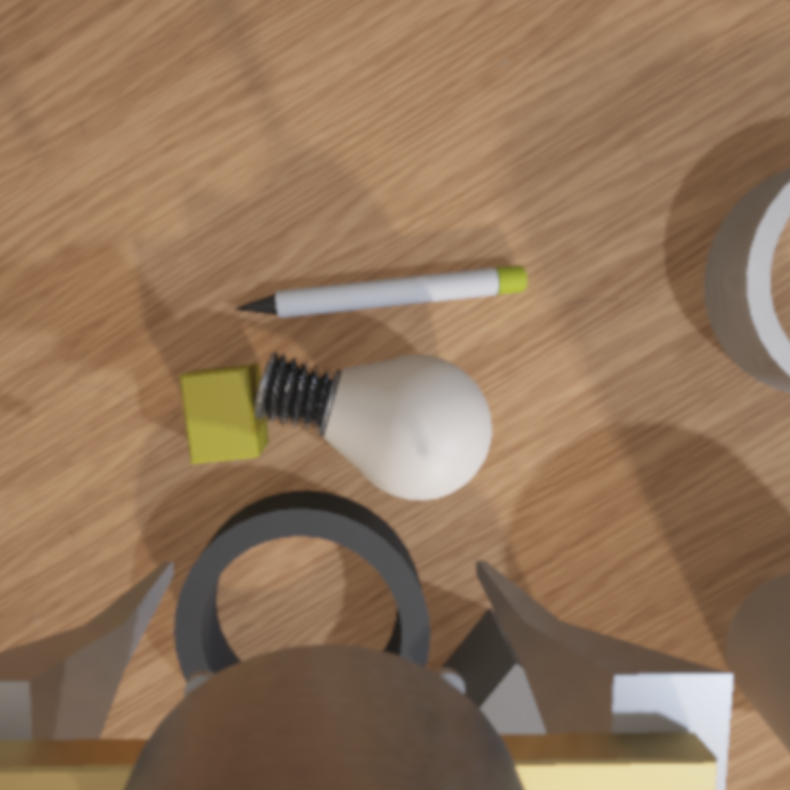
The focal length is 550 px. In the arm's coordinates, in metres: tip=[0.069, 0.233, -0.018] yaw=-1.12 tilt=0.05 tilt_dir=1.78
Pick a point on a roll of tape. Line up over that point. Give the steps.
Roll of tape: pixel (292, 521)
Spot straight below the gripper: (331, 514)
Error right in the picture: about -0.014 m
Error up in the picture: about -0.003 m
Picture right, in the arm's axes = (cos(yaw), sin(yaw)) = (cos(-1.12), sin(-1.12)) = (0.436, -0.900)
Picture up, in the arm's axes = (-sin(yaw), cos(yaw)) = (0.900, 0.436)
Move = error right * picture right + error up * picture up = -0.014 * (0.436, -0.900) + (-0.003) * (0.900, 0.436) = (-0.009, 0.011) m
Goal = tip + move = (0.069, 0.233) + (-0.009, 0.011) = (0.060, 0.244) m
Distance to move = sqrt((-0.009)^2 + 0.011^2) = 0.014 m
Already lined up (within 0.02 m)? 0.014 < 0.02, so yes
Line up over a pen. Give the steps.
Pen: pixel (391, 292)
Spot straight below the gripper: (331, 514)
Error right in the picture: about 0.022 m
Error up in the picture: about 0.083 m
Picture right, in the arm's axes = (cos(yaw), sin(yaw)) = (cos(-1.12), sin(-1.12)) = (0.436, -0.900)
Picture up, in the arm's axes = (-sin(yaw), cos(yaw)) = (0.900, 0.436)
Move = error right * picture right + error up * picture up = 0.022 * (0.436, -0.900) + 0.083 * (0.900, 0.436) = (0.084, 0.016) m
Goal = tip + move = (0.069, 0.233) + (0.084, 0.016) = (0.153, 0.249) m
Distance to move = sqrt(0.084^2 + 0.016^2) = 0.086 m
Already lined up (within 0.02 m)? 0.086 >= 0.02, so no
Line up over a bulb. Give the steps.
Bulb: pixel (389, 418)
Spot straight below the gripper: (331, 514)
Error right in the picture: about 0.019 m
Error up in the picture: about 0.040 m
Picture right, in the arm's axes = (cos(yaw), sin(yaw)) = (cos(-1.12), sin(-1.12)) = (0.436, -0.900)
Picture up, in the arm's axes = (-sin(yaw), cos(yaw)) = (0.900, 0.436)
Move = error right * picture right + error up * picture up = 0.019 * (0.436, -0.900) + 0.040 * (0.900, 0.436) = (0.044, 0.000) m
Goal = tip + move = (0.069, 0.233) + (0.044, 0.000) = (0.113, 0.233) m
Distance to move = sqrt(0.044^2 + 0.000^2) = 0.044 m
Already lined up (within 0.02 m)? 0.044 >= 0.02, so no
